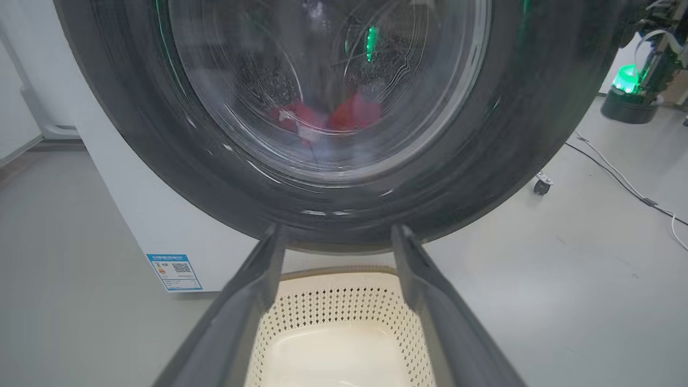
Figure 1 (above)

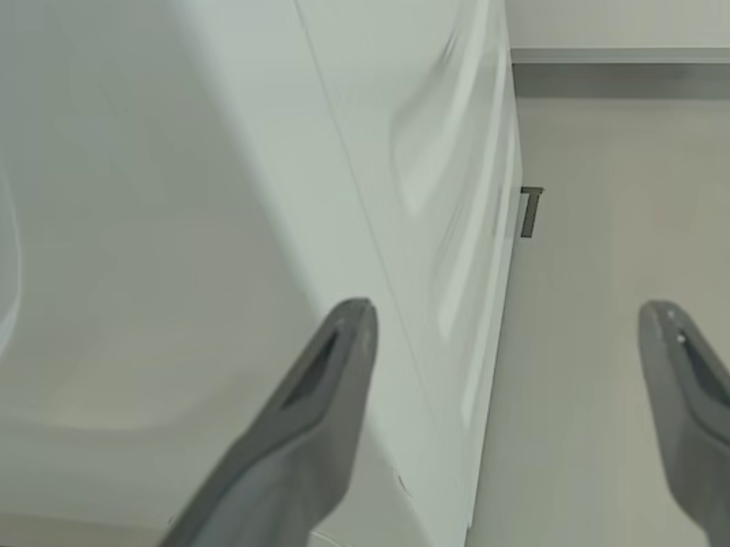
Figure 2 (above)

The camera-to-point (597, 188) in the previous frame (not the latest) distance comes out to 1.03 m.
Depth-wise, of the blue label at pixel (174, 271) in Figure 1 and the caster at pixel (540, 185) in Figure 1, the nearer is the blue label.
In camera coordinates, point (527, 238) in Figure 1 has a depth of 0.74 m.
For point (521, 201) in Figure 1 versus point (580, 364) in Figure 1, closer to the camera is point (580, 364) in Figure 1.
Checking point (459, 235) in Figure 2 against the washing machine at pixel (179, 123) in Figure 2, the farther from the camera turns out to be point (459, 235) in Figure 2.
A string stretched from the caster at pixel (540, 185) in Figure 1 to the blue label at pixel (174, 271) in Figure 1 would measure 1.12 m.
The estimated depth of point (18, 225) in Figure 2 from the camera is 0.22 m.
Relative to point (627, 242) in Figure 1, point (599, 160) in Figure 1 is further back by 0.50 m.
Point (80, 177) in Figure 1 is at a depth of 0.73 m.
